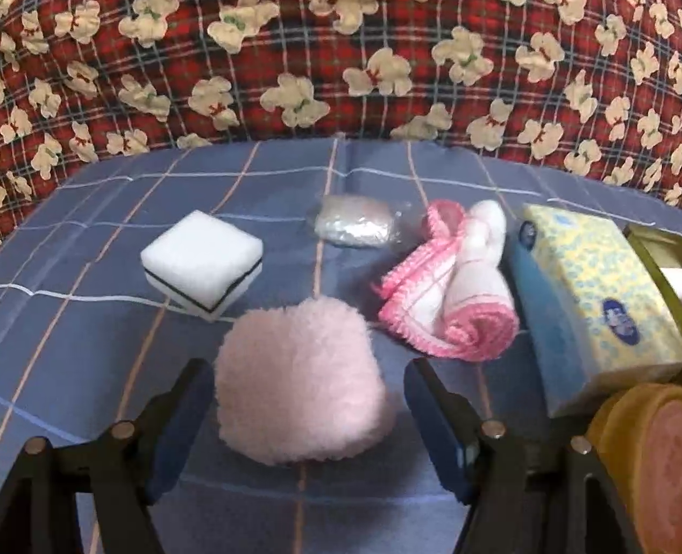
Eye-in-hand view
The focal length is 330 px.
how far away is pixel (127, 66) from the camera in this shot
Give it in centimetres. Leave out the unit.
26.8

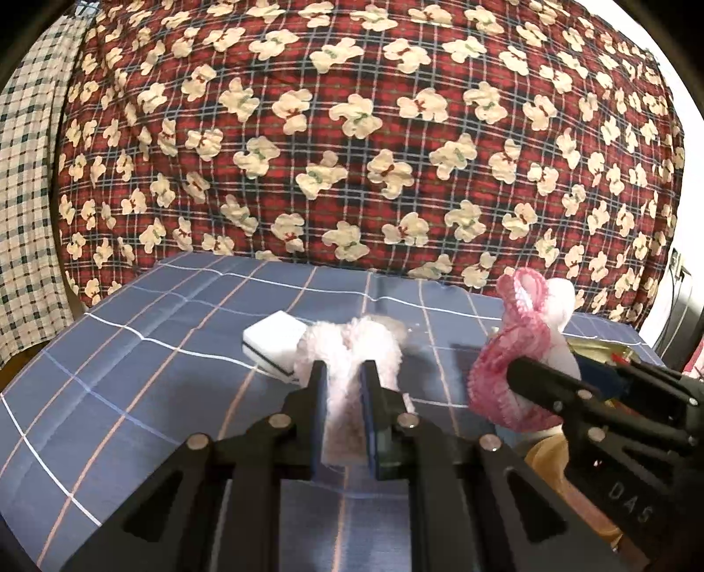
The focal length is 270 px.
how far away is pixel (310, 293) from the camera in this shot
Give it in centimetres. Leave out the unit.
37.5

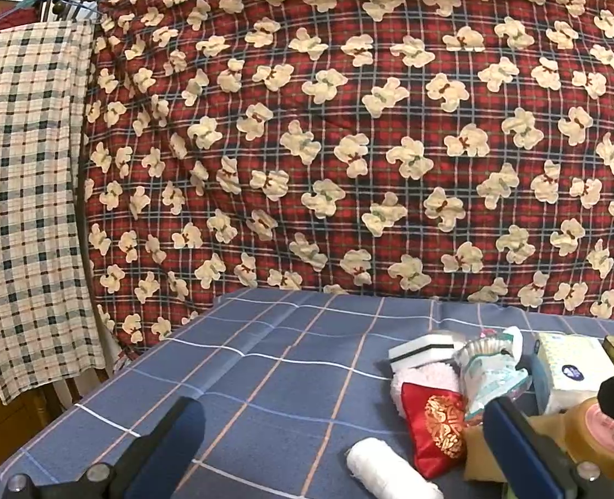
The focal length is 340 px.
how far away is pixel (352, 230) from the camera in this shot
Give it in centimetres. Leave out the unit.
59.0

